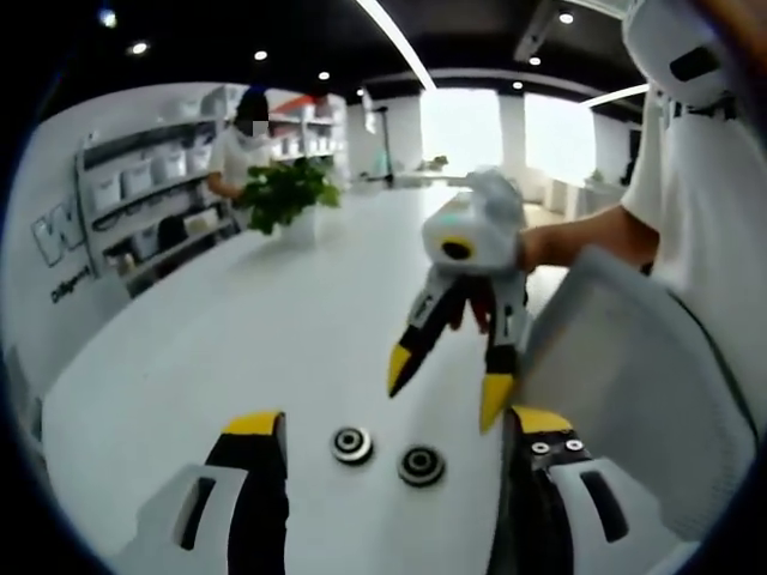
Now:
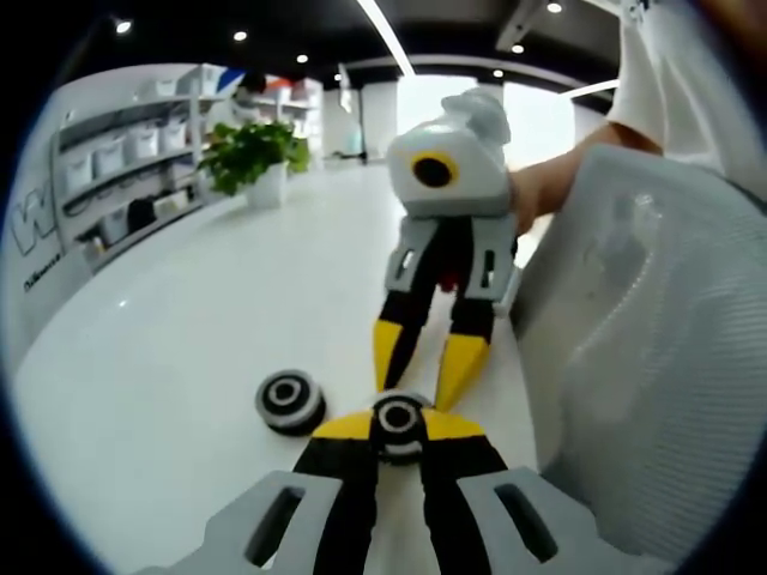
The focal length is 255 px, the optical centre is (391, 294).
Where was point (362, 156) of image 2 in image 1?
[388, 178]
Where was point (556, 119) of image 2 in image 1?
[576, 129]
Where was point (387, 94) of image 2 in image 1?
[410, 108]
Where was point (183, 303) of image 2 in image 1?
[245, 354]
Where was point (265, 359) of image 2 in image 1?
[327, 412]
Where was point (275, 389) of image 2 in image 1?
[342, 438]
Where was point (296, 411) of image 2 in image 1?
[357, 451]
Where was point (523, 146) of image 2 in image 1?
[545, 159]
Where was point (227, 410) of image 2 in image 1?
[304, 448]
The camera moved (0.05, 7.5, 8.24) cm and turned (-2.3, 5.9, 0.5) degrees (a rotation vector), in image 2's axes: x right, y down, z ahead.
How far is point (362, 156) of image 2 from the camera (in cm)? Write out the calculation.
In image 1: (388, 178)
Lens distortion: too large to triangulate
Depth ≈ 180.8 cm
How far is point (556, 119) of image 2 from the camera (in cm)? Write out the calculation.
In image 1: (576, 129)
Lens distortion: too large to triangulate
Depth ≈ 325.3 cm
